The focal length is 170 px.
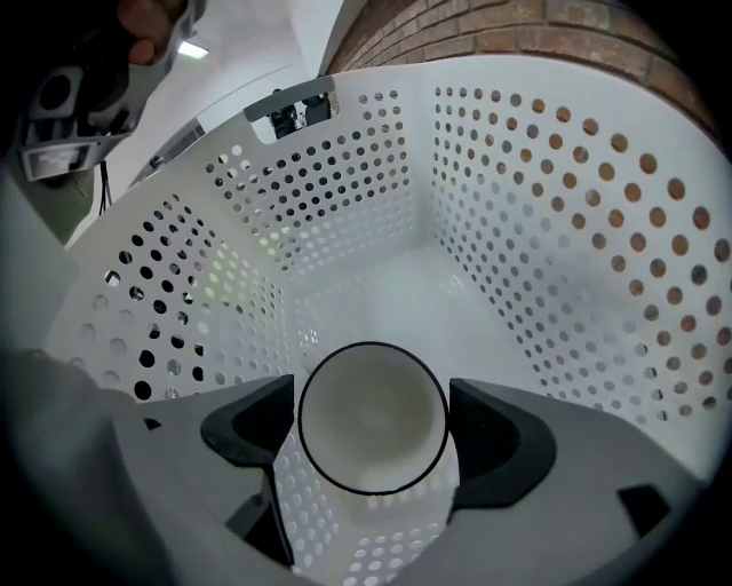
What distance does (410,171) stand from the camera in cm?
17.3

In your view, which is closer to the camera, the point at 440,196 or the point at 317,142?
the point at 317,142

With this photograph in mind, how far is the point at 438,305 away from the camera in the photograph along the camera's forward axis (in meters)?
0.205

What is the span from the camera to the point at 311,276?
24.5 centimetres

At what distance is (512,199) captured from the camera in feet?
0.335

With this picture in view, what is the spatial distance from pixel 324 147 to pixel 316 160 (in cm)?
1.5

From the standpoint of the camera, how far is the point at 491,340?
170 millimetres

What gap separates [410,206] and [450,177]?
0.064 m

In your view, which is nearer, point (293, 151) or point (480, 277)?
point (293, 151)

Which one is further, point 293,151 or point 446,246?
point 446,246

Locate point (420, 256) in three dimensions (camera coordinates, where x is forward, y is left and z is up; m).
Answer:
(0.237, -0.077, 0.052)

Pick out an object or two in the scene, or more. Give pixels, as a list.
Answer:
- white perforated basket (550, 229)
- white cup (370, 396)

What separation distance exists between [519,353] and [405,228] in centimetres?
21.3

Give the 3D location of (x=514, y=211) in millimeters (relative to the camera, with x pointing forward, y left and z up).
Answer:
(106, -119, 67)

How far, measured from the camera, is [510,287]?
0.463 feet

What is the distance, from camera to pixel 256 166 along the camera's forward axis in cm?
12.4

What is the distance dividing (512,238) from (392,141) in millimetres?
151

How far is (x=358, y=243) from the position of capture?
0.233 meters
